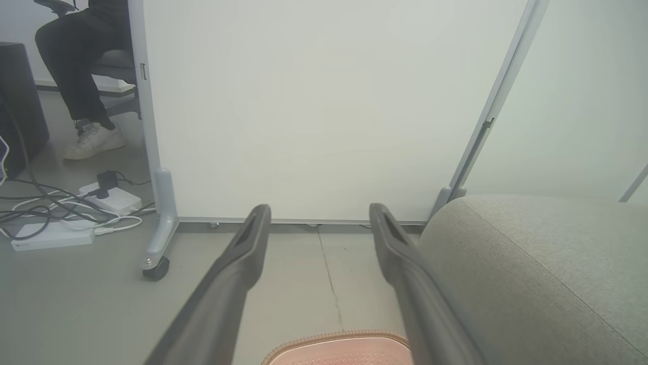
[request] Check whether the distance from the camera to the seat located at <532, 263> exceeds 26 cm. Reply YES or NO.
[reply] YES
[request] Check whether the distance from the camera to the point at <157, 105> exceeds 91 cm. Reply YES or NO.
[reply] NO
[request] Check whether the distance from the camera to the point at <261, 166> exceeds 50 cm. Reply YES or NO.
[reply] YES
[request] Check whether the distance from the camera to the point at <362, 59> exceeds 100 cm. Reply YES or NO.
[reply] NO
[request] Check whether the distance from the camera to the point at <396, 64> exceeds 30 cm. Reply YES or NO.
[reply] YES
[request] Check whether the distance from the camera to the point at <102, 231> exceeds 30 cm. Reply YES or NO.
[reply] YES
